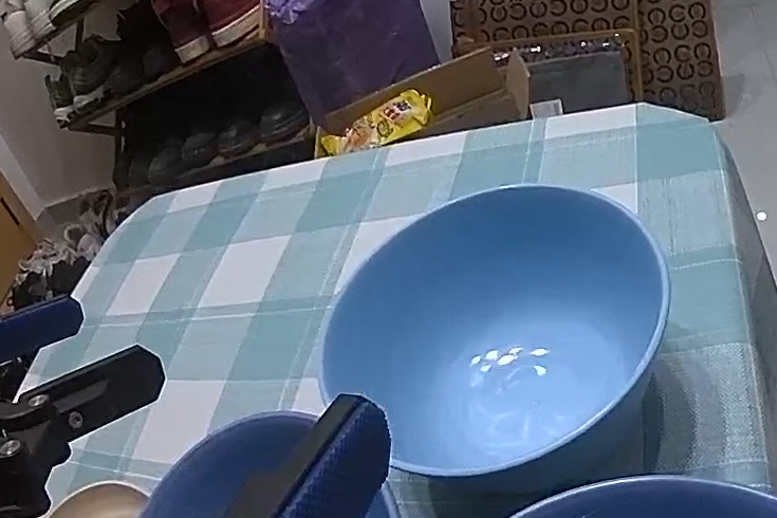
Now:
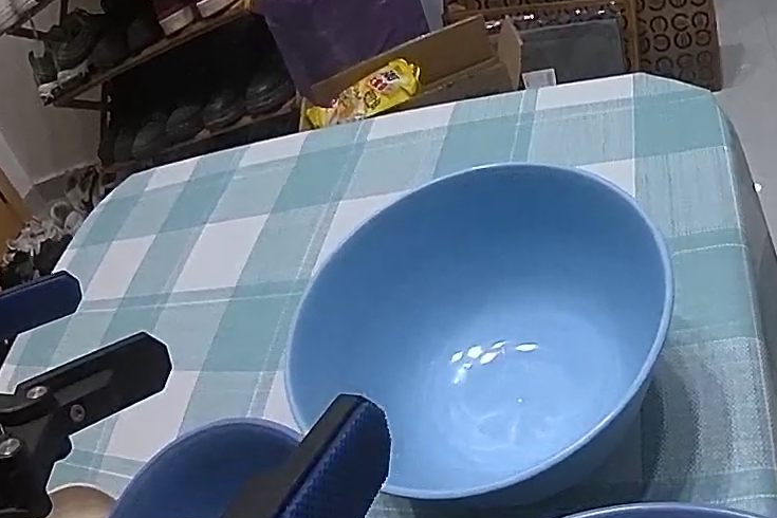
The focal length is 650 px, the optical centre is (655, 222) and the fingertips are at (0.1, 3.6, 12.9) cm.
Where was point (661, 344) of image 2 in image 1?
[658, 344]
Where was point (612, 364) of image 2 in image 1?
[615, 364]
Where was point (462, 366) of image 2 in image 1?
[479, 370]
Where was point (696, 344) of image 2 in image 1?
[693, 349]
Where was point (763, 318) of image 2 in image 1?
[757, 328]
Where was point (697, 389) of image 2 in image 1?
[694, 390]
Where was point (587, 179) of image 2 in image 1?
[590, 197]
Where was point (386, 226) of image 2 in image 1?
[404, 246]
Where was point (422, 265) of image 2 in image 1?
[438, 281]
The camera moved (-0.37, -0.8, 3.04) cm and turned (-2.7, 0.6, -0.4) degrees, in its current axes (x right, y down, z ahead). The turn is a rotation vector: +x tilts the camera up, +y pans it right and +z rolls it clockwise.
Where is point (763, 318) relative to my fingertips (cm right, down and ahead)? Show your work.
Same point in image 1: (757, 328)
Lens distortion: small
Corrected for the turn = (757, 328) rotated by (2.7, -0.6, 0.4) degrees = (749, 297)
Shift in y = 297 - 318 = -21 px
Pixels from centre = 297 - 222 = 75 px
Depth = (focal length · move down - pixels from centre · move ahead) / shift = (650 · (-0.8) - 75 · 3.04) / (-21) = (-520 - 228) / (-21) = -748 / (-21) = 35.6 cm
Right of the camera ≈ 6.0 cm
Down from the camera ≈ 5.4 cm
From the fingertips = (right, down, depth) - fingertips = (6.0, 5.4, 35.6) - (0.1, 3.6, 12.9) = (5.9, 1.8, 22.7) cm
If I closed now, would that point be between the fingertips? no
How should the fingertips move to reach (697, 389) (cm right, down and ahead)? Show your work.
Same point in image 1: (694, 390)
Lens distortion: small
Corrected for the turn = (694, 390) rotated by (2.7, -0.6, 0.4) degrees = (686, 358)
Shift in y = 358 - 389 = -31 px
Pixels from centre = 358 - 222 = 136 px
Depth = (focal length · move down - pixels from centre · move ahead) / shift = (650 · (-0.8) - 136 · 3.04) / (-31) = (-520 - 413.44) / (-31) = -933.44 / (-31) = 30.1 cm
Right of the camera ≈ 2.0 cm
Down from the camera ≈ 7.9 cm
From the fingertips = (right, down, depth) - fingertips = (2.0, 7.9, 30.1) - (0.1, 3.6, 12.9) = (1.9, 4.3, 17.2) cm
If I closed now, would that point be between the fingertips? no
